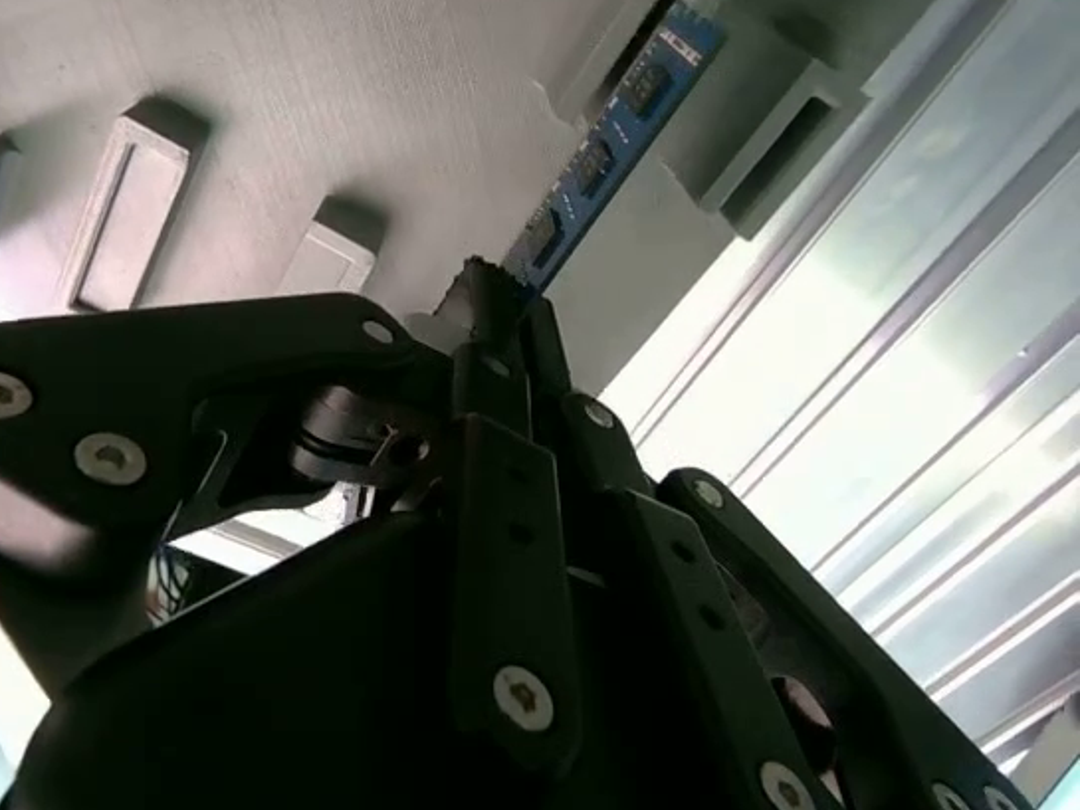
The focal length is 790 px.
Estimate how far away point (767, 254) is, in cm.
19.8
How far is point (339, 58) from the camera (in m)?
0.172
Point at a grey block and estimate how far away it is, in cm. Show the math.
Pixel: (157, 139)
Edges: (91, 194), (168, 224)
Apparent size = sqrt((168 - 91)**2 + (224 - 194)**2) = 83 px
Actual size ~ 1.8 cm
Depth = focal length * actual size / apparent size = 790 * 1.8 / 83 = 17.1 cm
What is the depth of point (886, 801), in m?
0.085
